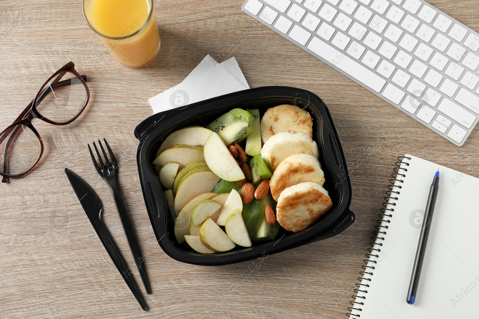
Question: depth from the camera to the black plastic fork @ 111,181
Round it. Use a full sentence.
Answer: Relative to the camera, the black plastic fork @ 111,181 sits at a depth of 42 centimetres.

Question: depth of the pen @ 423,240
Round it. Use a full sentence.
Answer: Relative to the camera, the pen @ 423,240 sits at a depth of 41 centimetres.

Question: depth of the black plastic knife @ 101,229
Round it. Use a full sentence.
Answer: Relative to the camera, the black plastic knife @ 101,229 sits at a depth of 42 centimetres.

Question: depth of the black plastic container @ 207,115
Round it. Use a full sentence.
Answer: Relative to the camera, the black plastic container @ 207,115 sits at a depth of 40 centimetres.

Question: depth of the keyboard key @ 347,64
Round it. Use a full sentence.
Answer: Relative to the camera, the keyboard key @ 347,64 sits at a depth of 43 centimetres.

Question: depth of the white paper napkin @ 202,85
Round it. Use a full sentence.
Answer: Relative to the camera, the white paper napkin @ 202,85 sits at a depth of 43 centimetres.

